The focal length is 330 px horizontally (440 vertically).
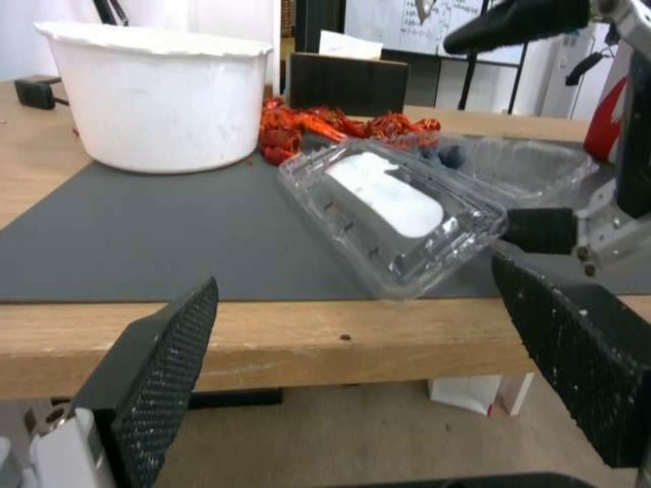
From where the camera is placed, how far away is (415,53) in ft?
7.88

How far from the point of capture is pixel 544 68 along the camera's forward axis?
109.12 inches

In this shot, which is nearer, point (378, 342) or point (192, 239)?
point (378, 342)

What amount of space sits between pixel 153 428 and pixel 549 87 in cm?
353.1

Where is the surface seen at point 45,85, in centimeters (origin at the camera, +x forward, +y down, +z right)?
(47.7, -17.7, -40.9)

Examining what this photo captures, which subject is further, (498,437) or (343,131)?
(498,437)

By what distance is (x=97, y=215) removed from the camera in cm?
25.5

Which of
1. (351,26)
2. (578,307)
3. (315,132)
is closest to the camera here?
(578,307)

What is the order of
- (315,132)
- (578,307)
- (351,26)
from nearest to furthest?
(578,307) → (315,132) → (351,26)

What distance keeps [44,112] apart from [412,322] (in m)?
0.56

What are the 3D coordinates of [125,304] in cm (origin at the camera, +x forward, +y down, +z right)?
(18.4, 2.5, -11.2)

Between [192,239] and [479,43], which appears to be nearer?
[479,43]

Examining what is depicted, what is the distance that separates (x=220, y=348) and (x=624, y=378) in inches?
6.06

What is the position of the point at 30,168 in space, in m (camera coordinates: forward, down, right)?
(0.314, -0.057, -0.284)

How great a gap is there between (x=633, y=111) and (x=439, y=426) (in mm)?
1088

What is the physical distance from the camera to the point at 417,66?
2.63m

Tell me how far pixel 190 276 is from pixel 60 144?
29.5 cm

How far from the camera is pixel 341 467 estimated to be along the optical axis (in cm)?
95.9

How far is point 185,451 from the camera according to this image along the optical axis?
95.6 centimetres

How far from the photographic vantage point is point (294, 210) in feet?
0.96

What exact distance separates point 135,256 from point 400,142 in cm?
31.6

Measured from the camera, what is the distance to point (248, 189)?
31.8cm

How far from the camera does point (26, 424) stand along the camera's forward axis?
79.9cm
